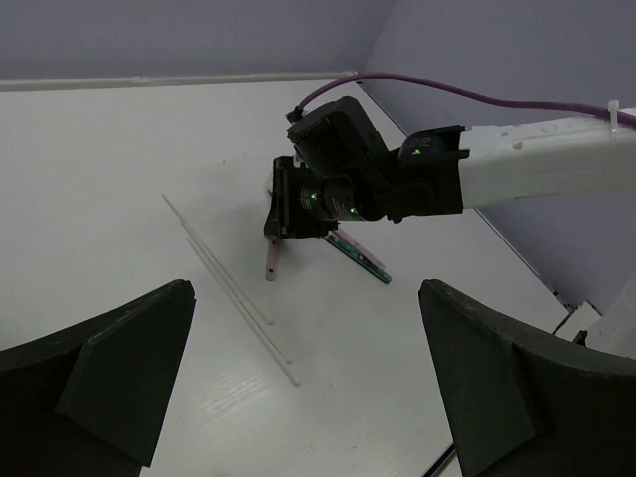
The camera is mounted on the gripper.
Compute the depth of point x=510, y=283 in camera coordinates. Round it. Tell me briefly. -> Estimated at 70 centimetres.
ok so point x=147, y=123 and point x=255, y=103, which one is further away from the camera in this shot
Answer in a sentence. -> That's point x=255, y=103.
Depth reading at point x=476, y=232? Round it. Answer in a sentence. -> It's roughly 75 centimetres from the lens.
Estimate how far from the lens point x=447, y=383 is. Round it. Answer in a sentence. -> The camera is 12 centimetres from point x=447, y=383.
